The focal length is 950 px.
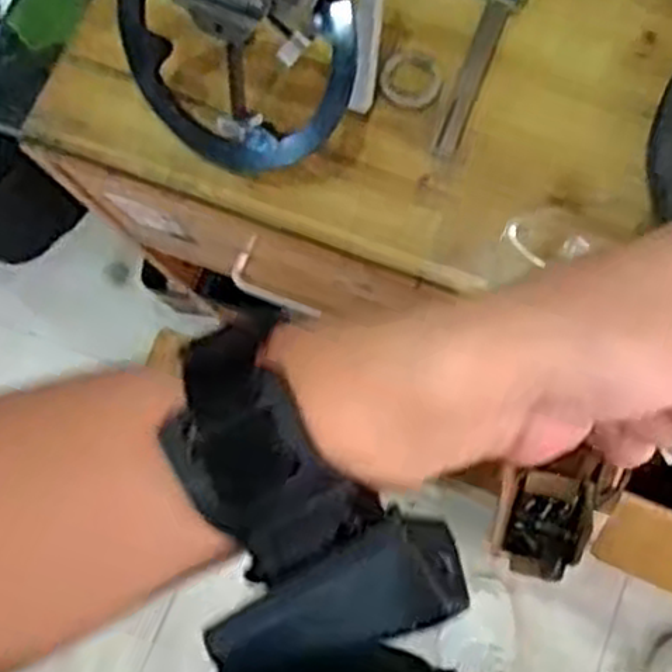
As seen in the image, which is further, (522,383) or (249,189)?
(249,189)

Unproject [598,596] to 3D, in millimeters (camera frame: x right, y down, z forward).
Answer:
(401, 399, 1414)

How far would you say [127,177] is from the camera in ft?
2.642

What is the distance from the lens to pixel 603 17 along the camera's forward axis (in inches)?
27.32

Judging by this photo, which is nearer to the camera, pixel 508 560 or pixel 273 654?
pixel 273 654

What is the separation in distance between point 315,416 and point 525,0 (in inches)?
21.34

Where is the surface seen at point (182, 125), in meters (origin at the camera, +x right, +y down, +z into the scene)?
(-0.110, -0.155, 0.730)

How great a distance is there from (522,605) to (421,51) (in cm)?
95.3

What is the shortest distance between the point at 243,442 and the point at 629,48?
0.546 m

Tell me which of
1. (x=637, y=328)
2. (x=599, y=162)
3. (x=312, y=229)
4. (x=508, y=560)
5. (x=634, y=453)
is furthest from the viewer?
(x=508, y=560)

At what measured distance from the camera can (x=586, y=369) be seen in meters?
0.249

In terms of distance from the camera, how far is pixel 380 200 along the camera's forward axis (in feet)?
2.275

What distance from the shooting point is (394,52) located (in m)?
0.714

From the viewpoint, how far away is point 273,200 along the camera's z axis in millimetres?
743

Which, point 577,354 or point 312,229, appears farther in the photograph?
point 312,229

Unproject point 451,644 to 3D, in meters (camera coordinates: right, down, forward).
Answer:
(0.161, 0.421, 1.298)

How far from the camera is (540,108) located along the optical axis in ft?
2.252

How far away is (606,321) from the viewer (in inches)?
9.65

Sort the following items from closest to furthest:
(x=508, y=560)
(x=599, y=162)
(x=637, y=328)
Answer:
(x=637, y=328) < (x=599, y=162) < (x=508, y=560)

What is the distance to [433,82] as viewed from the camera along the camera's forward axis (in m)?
0.706

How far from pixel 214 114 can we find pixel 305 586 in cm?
50.4

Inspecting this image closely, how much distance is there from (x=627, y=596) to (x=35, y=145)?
0.993 metres

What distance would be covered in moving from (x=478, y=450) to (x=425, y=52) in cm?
50.4
